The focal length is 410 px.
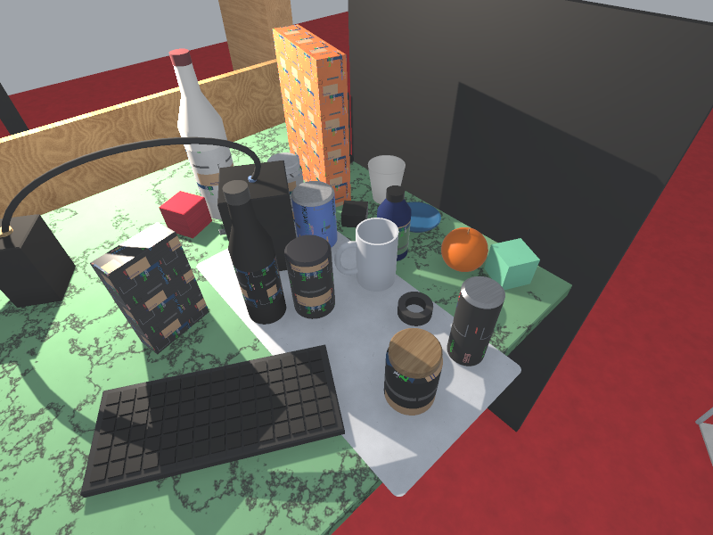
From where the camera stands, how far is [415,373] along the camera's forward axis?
17.91 inches

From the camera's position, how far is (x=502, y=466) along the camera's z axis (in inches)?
54.38

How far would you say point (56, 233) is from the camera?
0.804m

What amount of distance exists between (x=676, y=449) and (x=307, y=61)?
169.3 centimetres

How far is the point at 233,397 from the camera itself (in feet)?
1.741

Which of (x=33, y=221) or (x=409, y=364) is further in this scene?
(x=33, y=221)

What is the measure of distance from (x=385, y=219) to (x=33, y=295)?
57.5 cm

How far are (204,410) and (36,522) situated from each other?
7.81 inches

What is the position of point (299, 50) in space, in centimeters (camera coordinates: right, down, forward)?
(-9.6, -36.4, 68.8)

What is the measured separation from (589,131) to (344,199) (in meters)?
0.491

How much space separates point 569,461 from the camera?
139.0 cm

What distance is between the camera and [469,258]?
2.170 feet

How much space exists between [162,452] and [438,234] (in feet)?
1.845

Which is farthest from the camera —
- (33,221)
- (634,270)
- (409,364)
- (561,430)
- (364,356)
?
(634,270)

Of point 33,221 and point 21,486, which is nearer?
point 21,486

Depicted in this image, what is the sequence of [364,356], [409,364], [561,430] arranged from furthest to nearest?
[561,430], [364,356], [409,364]

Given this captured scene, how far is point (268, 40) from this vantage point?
1901 mm

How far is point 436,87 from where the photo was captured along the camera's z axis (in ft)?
3.300

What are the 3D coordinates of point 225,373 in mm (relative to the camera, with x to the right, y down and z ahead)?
(-179, 144, 559)

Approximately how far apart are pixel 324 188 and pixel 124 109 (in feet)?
1.607

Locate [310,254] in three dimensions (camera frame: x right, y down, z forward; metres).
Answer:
(-0.063, -0.018, 0.567)

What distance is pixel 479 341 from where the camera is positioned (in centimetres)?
53.1
